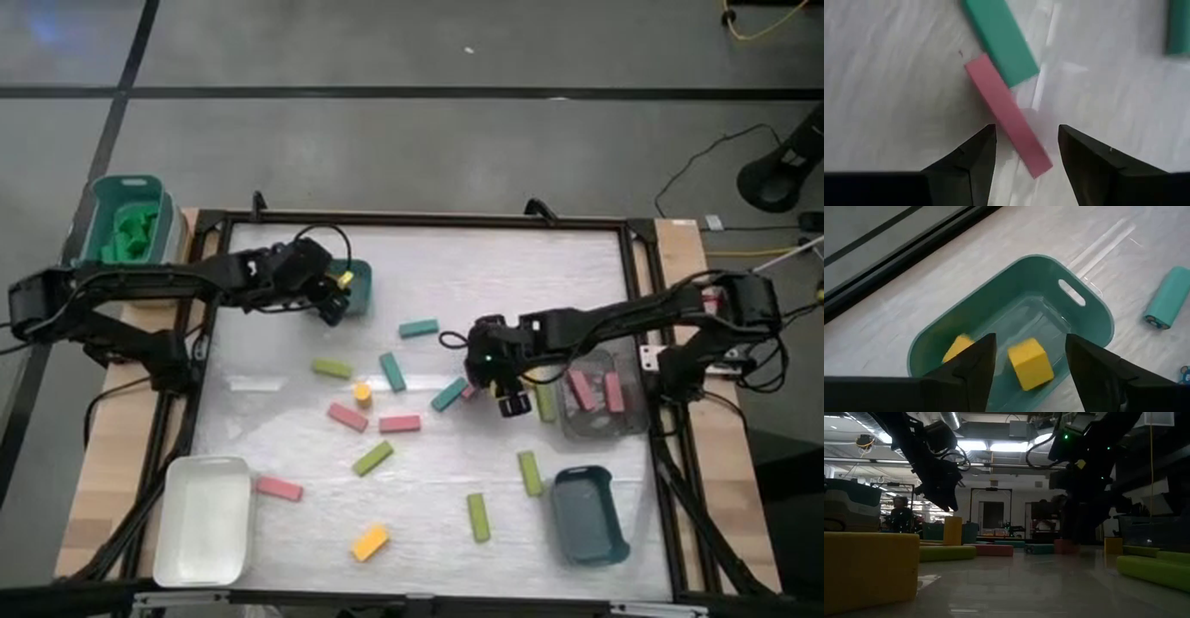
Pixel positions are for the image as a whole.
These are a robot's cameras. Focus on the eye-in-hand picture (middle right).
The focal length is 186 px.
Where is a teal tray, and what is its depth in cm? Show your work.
Position in the image: (1093, 315)
Opposite edges: (968, 295), (1052, 390)
Apparent span = √((1052 - 968)² + (390 - 295)²) = 127 px
Physical span ≈ 10.9 cm
Distance = focal length · physical span / apparent span = 186 · 10.9 / 127 = 16.0 cm
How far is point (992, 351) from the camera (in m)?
0.092
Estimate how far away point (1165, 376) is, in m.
0.189
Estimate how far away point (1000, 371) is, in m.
0.195
